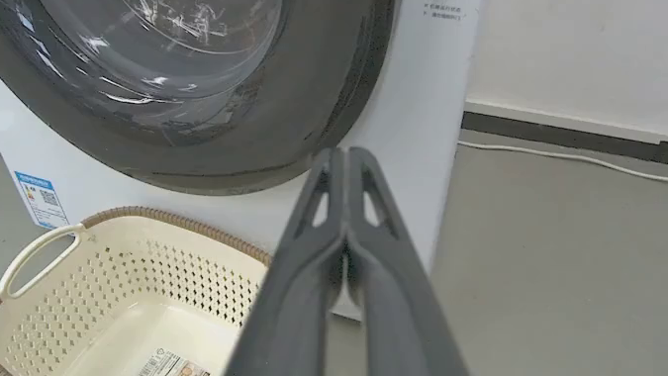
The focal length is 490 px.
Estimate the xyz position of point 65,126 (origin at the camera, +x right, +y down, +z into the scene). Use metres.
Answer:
(-0.298, -0.068, 0.531)

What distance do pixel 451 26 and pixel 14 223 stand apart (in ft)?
2.607

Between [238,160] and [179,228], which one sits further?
[179,228]

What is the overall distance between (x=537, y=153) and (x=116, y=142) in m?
0.783

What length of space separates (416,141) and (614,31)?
1.948 ft

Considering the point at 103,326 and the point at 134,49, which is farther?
the point at 103,326

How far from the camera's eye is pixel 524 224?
32.50 inches

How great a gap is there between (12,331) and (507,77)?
2.852 ft

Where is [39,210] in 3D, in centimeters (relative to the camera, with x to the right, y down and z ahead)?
(-44.5, 3.4, 73.3)

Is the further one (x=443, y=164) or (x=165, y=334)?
(x=165, y=334)

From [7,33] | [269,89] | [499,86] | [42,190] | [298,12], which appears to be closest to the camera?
[298,12]

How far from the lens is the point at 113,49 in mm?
522

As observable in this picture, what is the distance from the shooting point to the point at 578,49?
84.5 centimetres

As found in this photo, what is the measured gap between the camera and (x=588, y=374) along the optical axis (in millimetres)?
630

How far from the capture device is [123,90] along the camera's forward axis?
0.510 metres

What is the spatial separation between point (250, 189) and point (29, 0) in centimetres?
30.4

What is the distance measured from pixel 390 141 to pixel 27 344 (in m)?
0.467

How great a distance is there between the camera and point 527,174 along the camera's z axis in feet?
3.020

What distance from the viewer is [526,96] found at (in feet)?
3.060

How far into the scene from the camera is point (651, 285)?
0.730 metres

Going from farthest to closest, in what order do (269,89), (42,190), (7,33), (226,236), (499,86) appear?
(499,86)
(42,190)
(226,236)
(7,33)
(269,89)

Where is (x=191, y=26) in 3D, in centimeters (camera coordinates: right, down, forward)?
(-14.8, -16.7, 48.8)

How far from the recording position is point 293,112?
1.354ft
